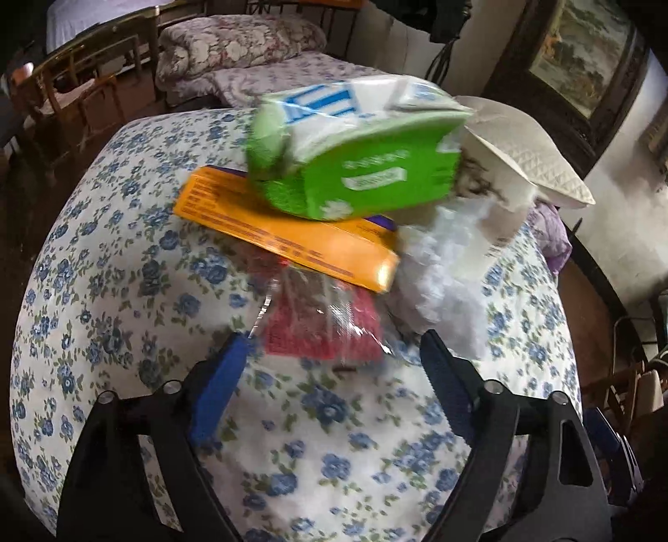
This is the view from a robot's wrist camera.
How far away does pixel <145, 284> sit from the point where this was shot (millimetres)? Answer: About 124mm
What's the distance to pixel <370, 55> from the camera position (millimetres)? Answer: About 1118mm
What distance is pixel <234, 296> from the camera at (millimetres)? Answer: About 133mm
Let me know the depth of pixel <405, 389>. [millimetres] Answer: About 121mm
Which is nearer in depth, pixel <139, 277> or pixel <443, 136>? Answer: Pixel <443, 136>
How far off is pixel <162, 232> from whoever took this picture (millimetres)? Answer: About 144mm
